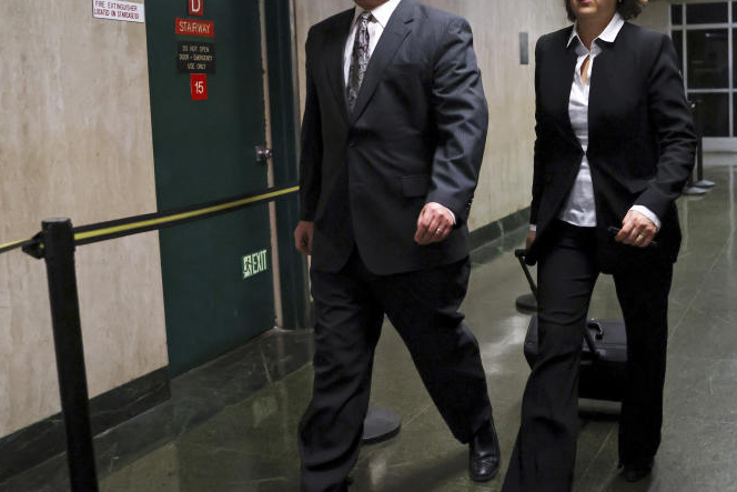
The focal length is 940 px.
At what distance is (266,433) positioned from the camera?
365 centimetres

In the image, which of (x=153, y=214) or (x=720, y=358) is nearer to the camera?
(x=153, y=214)

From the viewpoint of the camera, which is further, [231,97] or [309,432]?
[231,97]

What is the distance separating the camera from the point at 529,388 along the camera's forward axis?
2.60 m

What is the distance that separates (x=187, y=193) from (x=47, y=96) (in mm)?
1121

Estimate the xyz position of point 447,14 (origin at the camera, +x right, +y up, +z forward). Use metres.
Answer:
(0.23, 0.68, 2.76)

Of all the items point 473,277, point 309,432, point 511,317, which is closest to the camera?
point 309,432

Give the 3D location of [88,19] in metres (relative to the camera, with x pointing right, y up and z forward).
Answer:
(-1.08, 0.87, 3.61)

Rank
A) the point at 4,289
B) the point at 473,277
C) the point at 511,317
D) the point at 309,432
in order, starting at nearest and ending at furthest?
1. the point at 309,432
2. the point at 4,289
3. the point at 511,317
4. the point at 473,277

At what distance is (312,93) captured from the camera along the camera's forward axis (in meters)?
2.82

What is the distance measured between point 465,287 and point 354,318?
38cm

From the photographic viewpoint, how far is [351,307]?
8.84ft

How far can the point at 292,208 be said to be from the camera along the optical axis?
16.9ft

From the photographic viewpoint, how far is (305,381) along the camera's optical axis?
4.29 metres

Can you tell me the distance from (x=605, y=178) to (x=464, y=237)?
44 centimetres

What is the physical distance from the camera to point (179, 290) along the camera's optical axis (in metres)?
4.44

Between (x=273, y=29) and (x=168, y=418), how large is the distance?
2.17m

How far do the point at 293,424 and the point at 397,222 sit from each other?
1.39m

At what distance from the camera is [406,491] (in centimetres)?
305

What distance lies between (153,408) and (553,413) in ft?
6.82

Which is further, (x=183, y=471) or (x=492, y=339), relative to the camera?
(x=492, y=339)

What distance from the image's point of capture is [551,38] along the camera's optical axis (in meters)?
2.78

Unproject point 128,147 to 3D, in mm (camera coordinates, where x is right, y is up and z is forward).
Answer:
(-988, 406, 3862)
